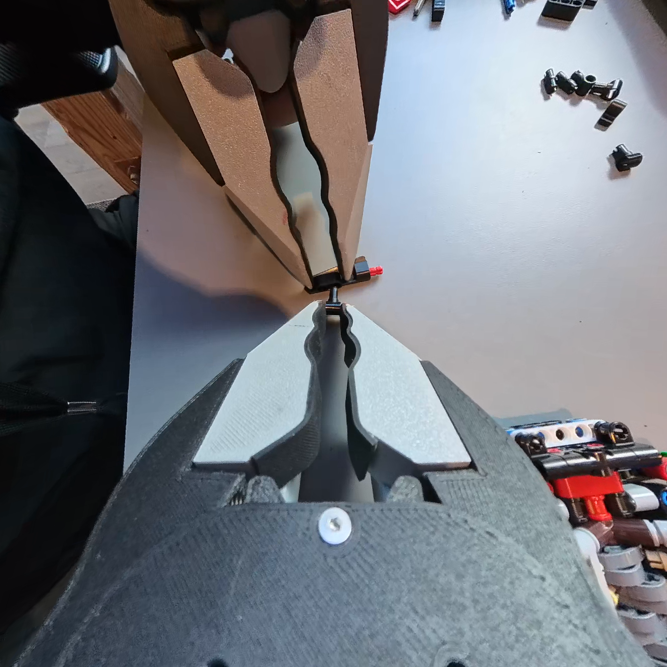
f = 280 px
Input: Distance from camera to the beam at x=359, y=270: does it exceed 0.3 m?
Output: no
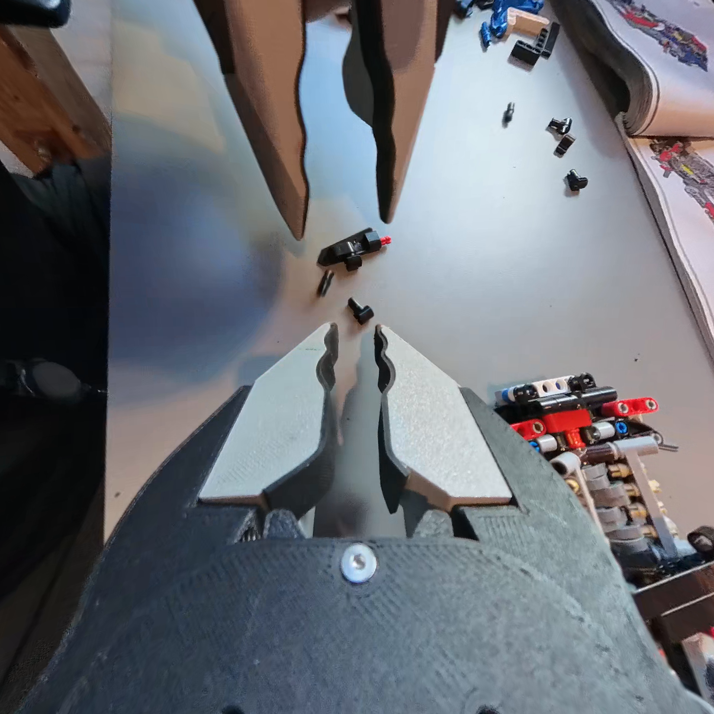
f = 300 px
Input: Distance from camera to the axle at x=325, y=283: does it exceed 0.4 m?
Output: no
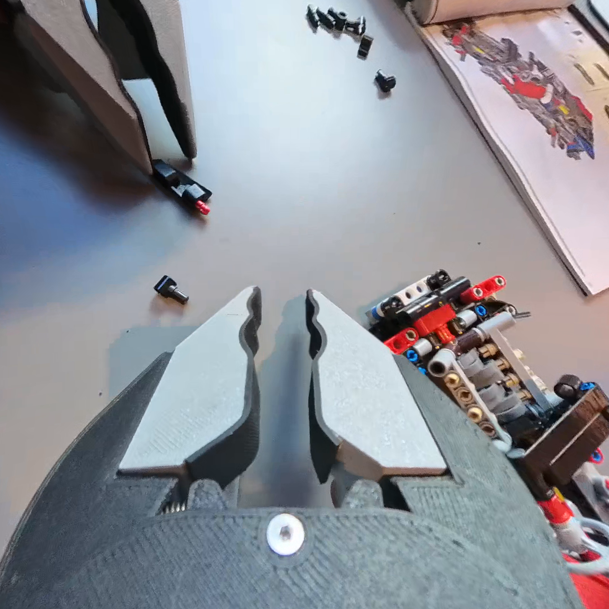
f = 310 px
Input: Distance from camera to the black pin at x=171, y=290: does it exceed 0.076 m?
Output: yes
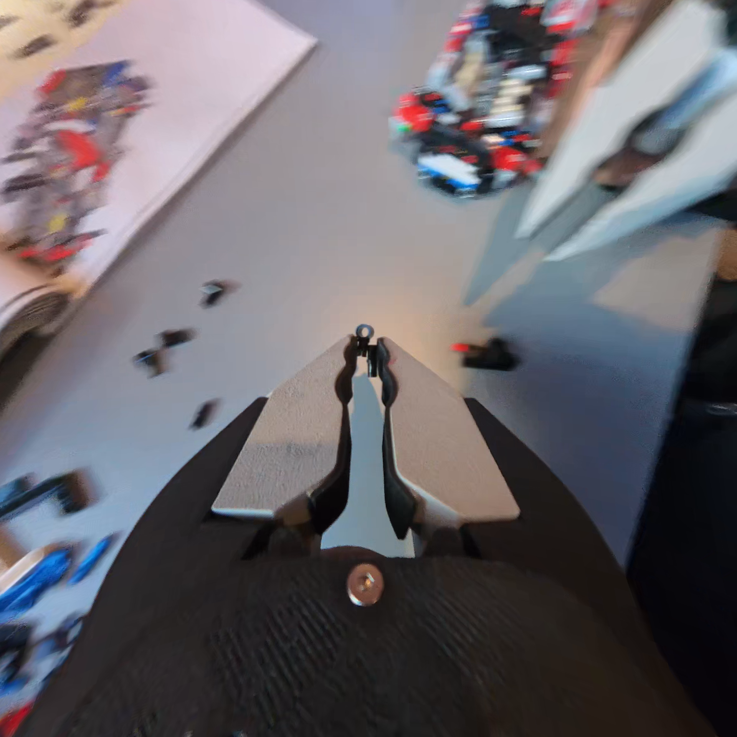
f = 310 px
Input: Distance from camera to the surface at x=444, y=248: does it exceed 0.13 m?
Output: yes
